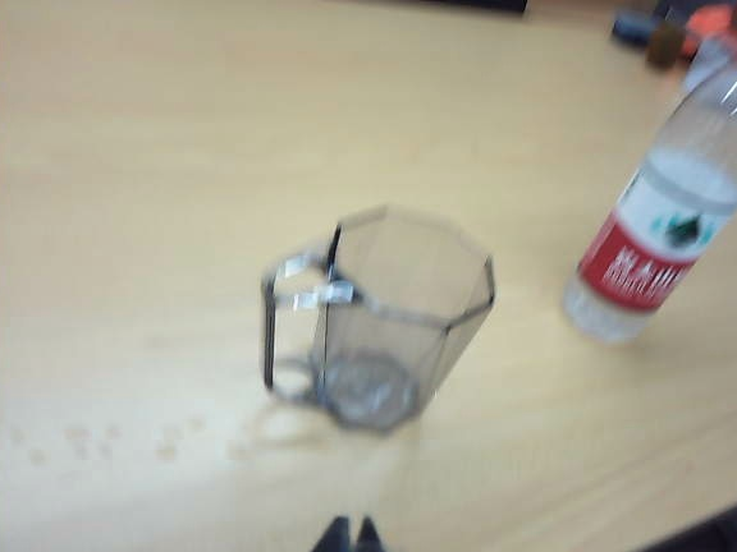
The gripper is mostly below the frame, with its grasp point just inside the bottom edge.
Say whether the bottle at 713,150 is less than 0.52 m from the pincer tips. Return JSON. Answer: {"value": true}
